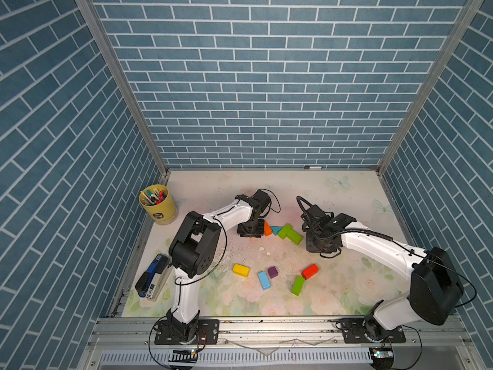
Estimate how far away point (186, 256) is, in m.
0.531
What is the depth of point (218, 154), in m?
1.200
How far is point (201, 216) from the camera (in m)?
0.563
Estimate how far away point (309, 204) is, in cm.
79.4
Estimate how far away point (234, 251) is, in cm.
93.7
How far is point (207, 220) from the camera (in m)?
0.559
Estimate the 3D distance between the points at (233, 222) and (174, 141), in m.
0.707
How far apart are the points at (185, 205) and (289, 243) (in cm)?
51.7
